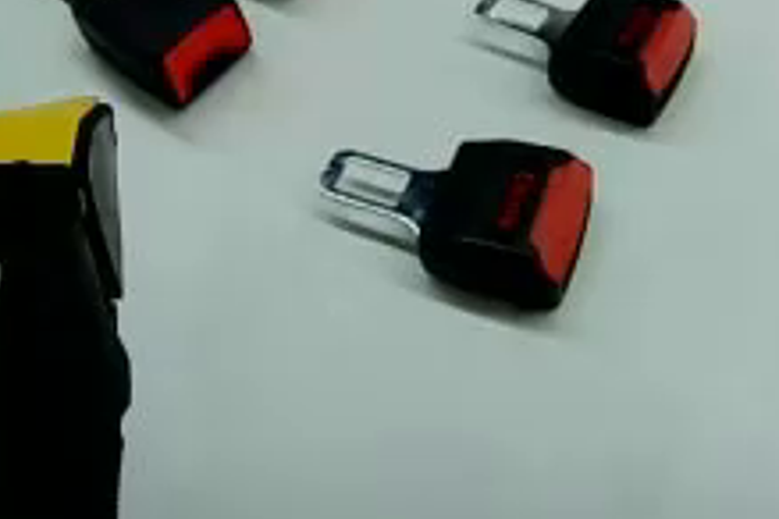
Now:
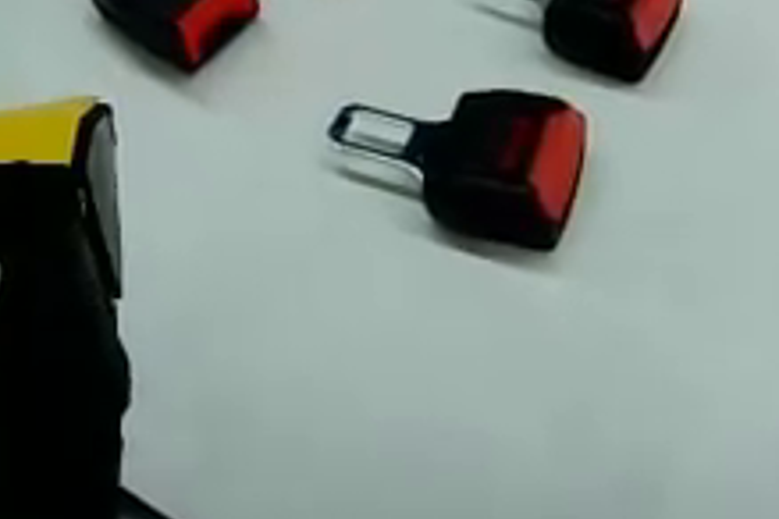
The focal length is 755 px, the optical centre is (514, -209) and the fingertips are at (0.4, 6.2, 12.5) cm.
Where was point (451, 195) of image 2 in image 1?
[448, 252]
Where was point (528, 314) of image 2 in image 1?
[525, 369]
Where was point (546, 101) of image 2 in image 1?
[549, 152]
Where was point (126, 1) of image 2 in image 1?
[114, 33]
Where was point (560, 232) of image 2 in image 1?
[561, 293]
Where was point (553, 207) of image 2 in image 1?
[554, 268]
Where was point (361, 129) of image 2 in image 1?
[354, 177]
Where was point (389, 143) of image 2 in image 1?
[384, 193]
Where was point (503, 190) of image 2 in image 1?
[502, 249]
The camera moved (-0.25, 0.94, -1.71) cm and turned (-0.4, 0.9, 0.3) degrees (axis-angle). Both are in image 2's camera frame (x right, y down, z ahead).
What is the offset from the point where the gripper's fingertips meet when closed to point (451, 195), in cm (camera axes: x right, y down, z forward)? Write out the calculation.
Same point in image 1: (448, 252)
Lens distortion: too large to triangulate
Depth ≈ 21.5 cm
Right of the camera ≈ -2.0 cm
Down from the camera ≈ 12.9 cm
From the fingertips = (right, down, depth) − fingertips = (-2.0, 12.9, 21.5) − (0.4, 6.2, 12.5) = (-2.4, 6.7, 9.0) cm
Is that point where the fingertips would close? no
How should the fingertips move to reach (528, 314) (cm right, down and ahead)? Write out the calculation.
Same point in image 1: (525, 369)
Lens distortion: too large to triangulate
Depth ≈ 19.3 cm
Right of the camera ≈ 0.4 cm
Down from the camera ≈ 16.3 cm
From the fingertips = (right, down, depth) − fingertips = (0.4, 16.3, 19.3) − (0.4, 6.2, 12.5) = (0.0, 10.1, 6.8) cm
Is that point where the fingertips would close? no
